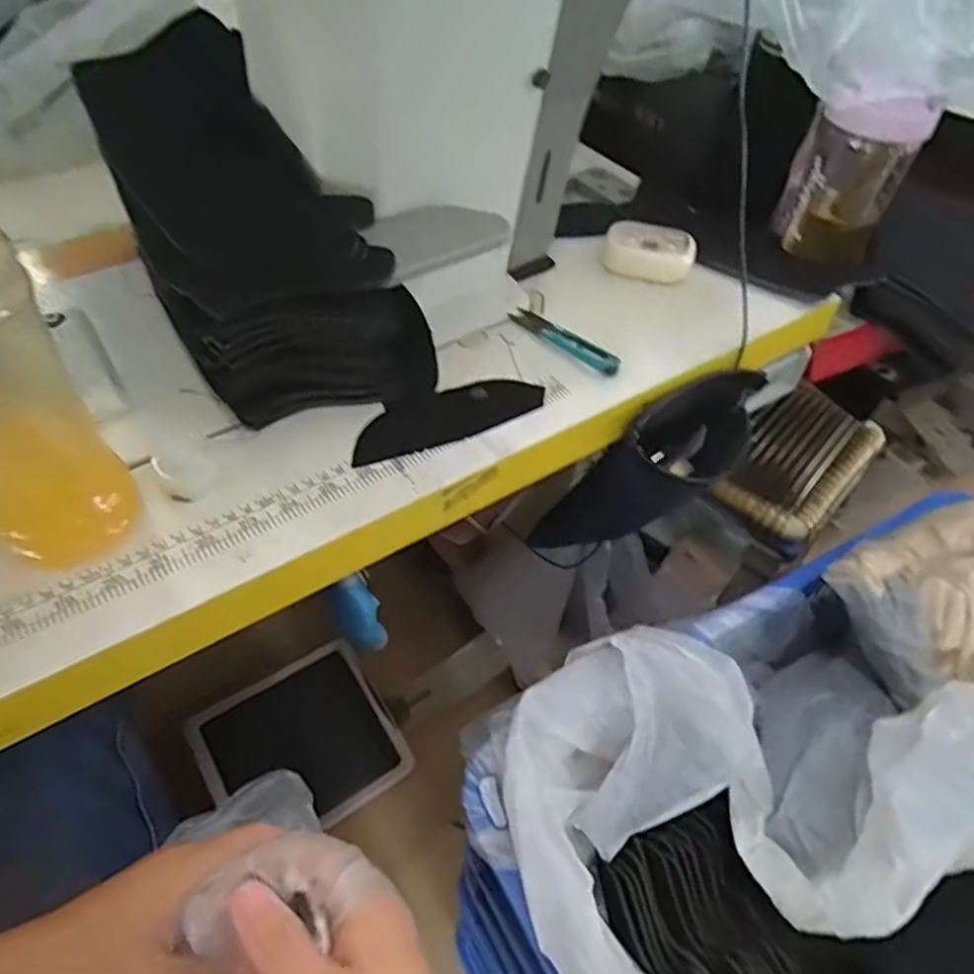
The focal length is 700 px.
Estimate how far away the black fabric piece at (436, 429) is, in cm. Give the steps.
Edges: (356, 441), (544, 392)
True size ≈ 13.2 cm
Size in the image = √((544 − 356)² + (441 − 392)²) = 194 px
Distance from the camera = focal length × true size ÷ size in the image = 700 × 13.2 ÷ 194 = 47.6 cm
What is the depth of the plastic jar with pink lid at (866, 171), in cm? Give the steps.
Edges: (897, 98), (815, 262)
True size ≈ 15.8 cm
Size in the image = √((897 − 815)² + (262 − 98)²) = 183 px
Distance from the camera = focal length × true size ÷ size in the image = 700 × 15.8 ÷ 183 = 60.4 cm
